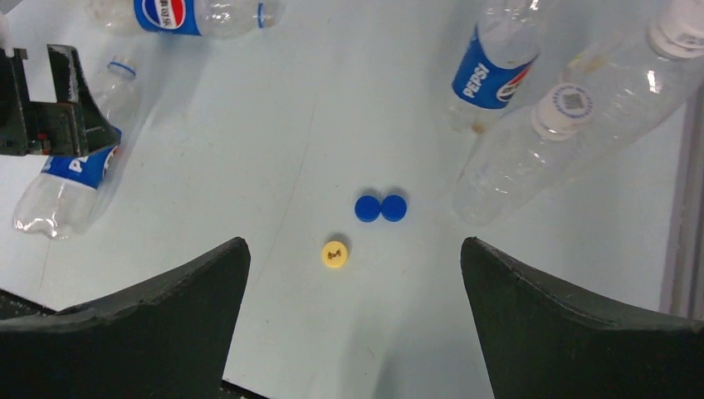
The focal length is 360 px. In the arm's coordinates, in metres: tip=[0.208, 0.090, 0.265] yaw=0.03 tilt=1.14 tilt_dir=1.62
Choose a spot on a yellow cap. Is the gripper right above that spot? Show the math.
Yellow cap: at (333, 253)
Spot straight below the gripper: (366, 274)
Gap right in the image ~ -0.036 m
Gap up in the image ~ 0.023 m
Image right, in the arm's axes = (cos(yaw), sin(yaw)) = (cos(0.03), sin(0.03)) = (1.000, 0.030)
Image up, in the arm's axes = (-sin(yaw), cos(yaw)) = (-0.030, 1.000)
Move = gap right * image right + gap up * image up = -0.036 * (1.000, 0.030) + 0.023 * (-0.030, 1.000) = (-0.037, 0.022) m
New position = tip + move = (0.208, 0.090) + (-0.037, 0.022) = (0.171, 0.112) m
Distance to move = sqrt((-0.037)**2 + 0.022**2) = 0.043 m
Lined up (within 0.02 m)? 0.043 >= 0.02, so no
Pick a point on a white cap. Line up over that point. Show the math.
White cap: at (563, 111)
Spot straight below the gripper: (366, 274)
Gap right in the image ~ 0.127 m
Gap up in the image ~ 0.086 m
Image right, in the arm's axes = (cos(yaw), sin(yaw)) = (cos(0.03), sin(0.03)) = (1.000, 0.030)
Image up, in the arm's axes = (-sin(yaw), cos(yaw)) = (-0.030, 1.000)
Move = gap right * image right + gap up * image up = 0.127 * (1.000, 0.030) + 0.086 * (-0.030, 1.000) = (0.124, 0.090) m
New position = tip + move = (0.208, 0.090) + (0.124, 0.090) = (0.332, 0.180) m
Distance to move = sqrt(0.124**2 + 0.090**2) = 0.153 m
Already lined up (within 0.02 m)? 0.153 >= 0.02, so no
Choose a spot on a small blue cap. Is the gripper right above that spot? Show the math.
Small blue cap: at (368, 207)
Spot straight below the gripper: (366, 274)
Gap right in the image ~ 0.003 m
Gap up in the image ~ 0.076 m
Image right, in the arm's axes = (cos(yaw), sin(yaw)) = (cos(0.03), sin(0.03)) = (1.000, 0.030)
Image up, in the arm's axes = (-sin(yaw), cos(yaw)) = (-0.030, 1.000)
Move = gap right * image right + gap up * image up = 0.003 * (1.000, 0.030) + 0.076 * (-0.030, 1.000) = (0.001, 0.076) m
New position = tip + move = (0.208, 0.090) + (0.001, 0.076) = (0.209, 0.166) m
Distance to move = sqrt(0.001**2 + 0.076**2) = 0.076 m
Lined up (within 0.02 m)? 0.076 >= 0.02, so no
